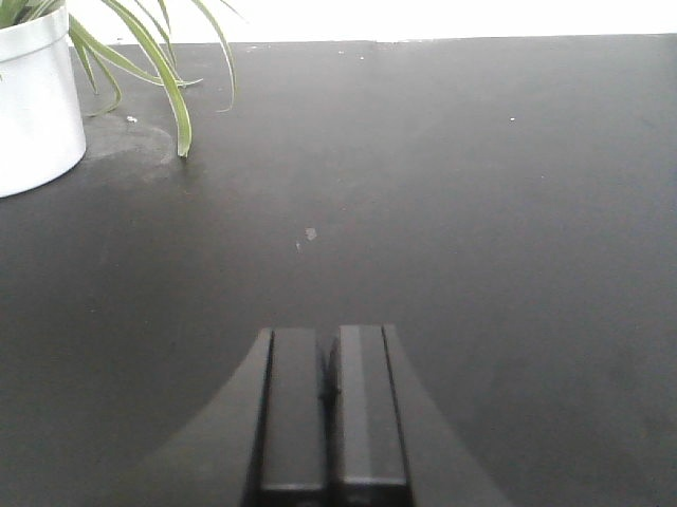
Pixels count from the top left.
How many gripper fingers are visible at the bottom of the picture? There are two gripper fingers.
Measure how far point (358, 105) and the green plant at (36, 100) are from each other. 0.308 m
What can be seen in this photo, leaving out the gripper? A plant with long, thin leaves in a white pot, on a dark flat surface.
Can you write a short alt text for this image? A robot gripper points across a mostly bare dark surface, with a potted plant partly in view at the upper left.
